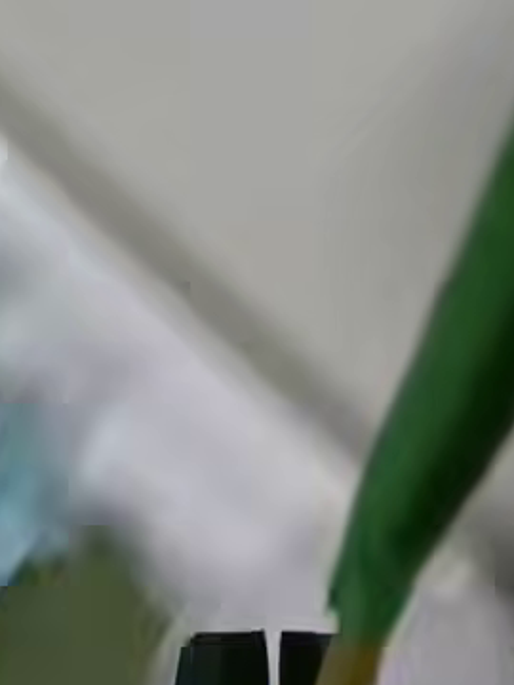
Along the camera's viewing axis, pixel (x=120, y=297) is 11.3 inches out.
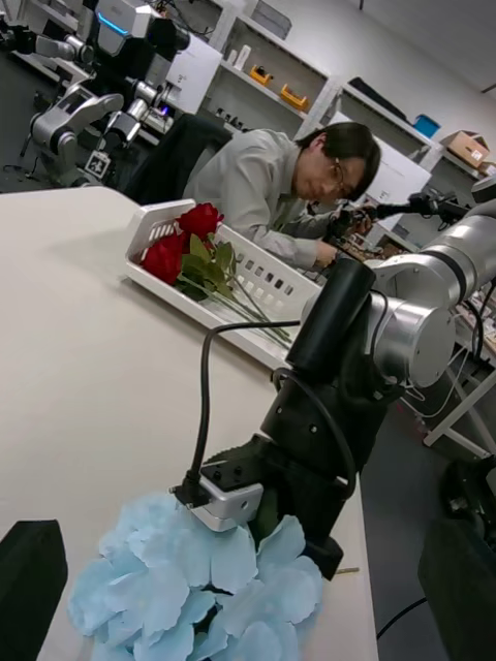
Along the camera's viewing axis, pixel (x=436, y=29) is 177.2 inches out.
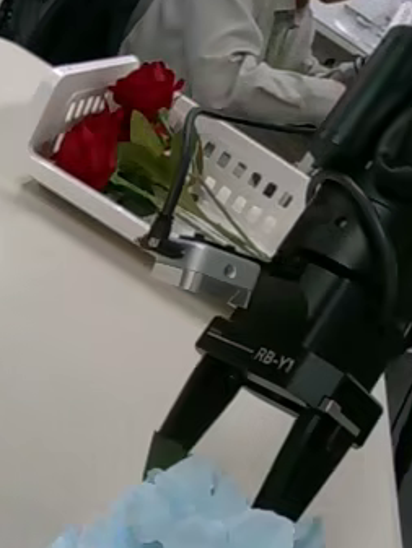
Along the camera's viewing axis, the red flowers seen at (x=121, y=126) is 29.1 inches out.
